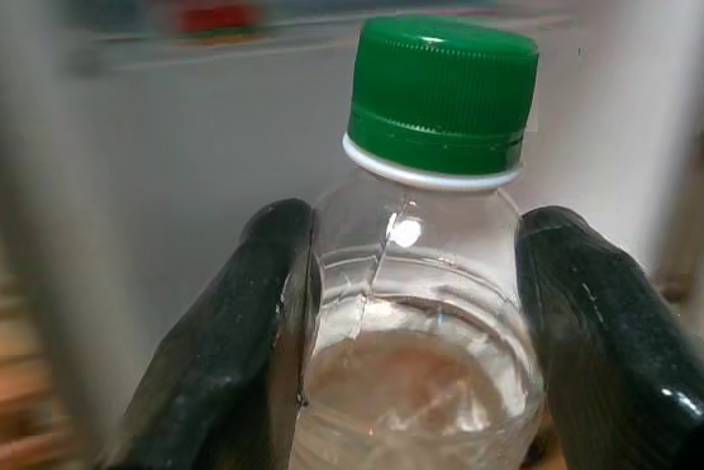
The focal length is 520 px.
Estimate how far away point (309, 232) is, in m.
0.091
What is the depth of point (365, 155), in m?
0.083
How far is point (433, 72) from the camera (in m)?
0.072
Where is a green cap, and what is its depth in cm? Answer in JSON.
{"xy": [442, 84], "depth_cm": 7.2}
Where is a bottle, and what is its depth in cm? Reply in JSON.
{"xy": [422, 384], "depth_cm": 9.7}
